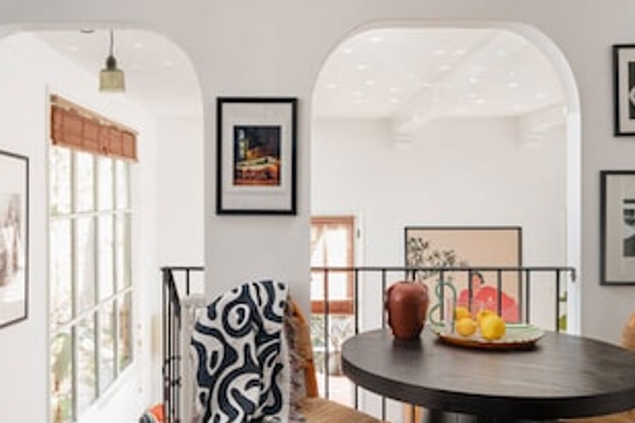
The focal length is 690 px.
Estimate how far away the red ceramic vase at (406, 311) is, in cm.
246.3
